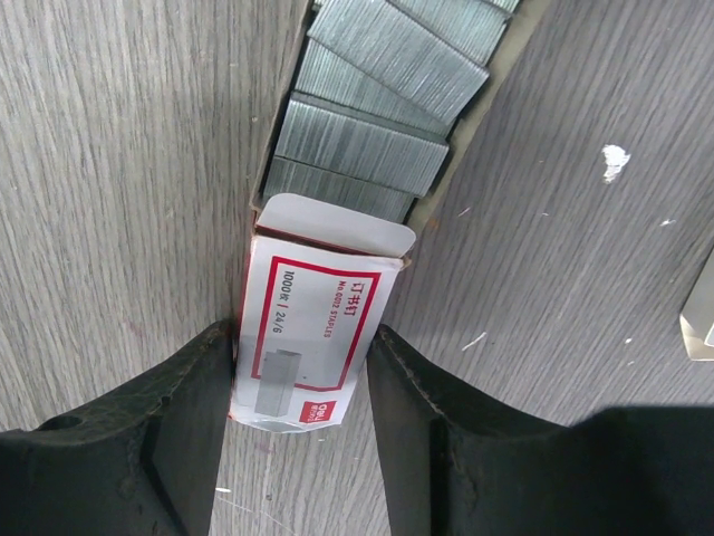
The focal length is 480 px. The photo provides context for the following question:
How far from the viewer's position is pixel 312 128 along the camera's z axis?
0.099 meters

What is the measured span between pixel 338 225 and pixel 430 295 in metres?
0.047

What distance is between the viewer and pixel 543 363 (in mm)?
168

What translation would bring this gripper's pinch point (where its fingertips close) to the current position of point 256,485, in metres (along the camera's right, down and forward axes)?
(-0.024, 0.072, 0.050)

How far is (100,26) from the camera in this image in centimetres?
9.4

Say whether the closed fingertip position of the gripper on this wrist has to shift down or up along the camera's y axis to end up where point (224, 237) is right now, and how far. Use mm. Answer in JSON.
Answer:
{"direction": "up", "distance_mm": 28}

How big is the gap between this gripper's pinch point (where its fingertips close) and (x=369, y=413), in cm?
4.9

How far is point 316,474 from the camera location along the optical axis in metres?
0.197

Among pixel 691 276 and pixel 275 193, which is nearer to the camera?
pixel 275 193

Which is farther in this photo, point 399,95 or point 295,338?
point 295,338

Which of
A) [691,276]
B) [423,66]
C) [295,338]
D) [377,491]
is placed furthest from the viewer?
[377,491]

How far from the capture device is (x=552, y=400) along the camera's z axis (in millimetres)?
180

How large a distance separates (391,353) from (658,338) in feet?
0.341

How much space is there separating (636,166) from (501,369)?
0.075 m

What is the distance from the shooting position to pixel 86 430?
0.200 feet

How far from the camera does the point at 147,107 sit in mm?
105

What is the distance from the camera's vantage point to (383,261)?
116mm

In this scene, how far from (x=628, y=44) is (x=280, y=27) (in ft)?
0.244

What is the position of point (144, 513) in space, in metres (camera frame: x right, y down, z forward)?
(-0.030, 0.035, 0.064)

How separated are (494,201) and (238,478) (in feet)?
0.490

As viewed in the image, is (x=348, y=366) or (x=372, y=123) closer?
(x=372, y=123)

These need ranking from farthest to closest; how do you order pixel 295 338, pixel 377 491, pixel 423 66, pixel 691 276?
1. pixel 377 491
2. pixel 691 276
3. pixel 295 338
4. pixel 423 66

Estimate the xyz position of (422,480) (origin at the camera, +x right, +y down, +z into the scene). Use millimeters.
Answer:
(10, 33, 76)

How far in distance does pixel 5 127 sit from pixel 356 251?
0.284 ft

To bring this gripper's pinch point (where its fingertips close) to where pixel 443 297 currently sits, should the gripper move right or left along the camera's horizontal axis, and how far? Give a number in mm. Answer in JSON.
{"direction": "right", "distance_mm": 44}

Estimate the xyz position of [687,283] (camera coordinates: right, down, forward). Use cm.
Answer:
(9.7, 0.5, 15.2)

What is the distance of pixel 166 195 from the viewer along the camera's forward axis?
11.8cm
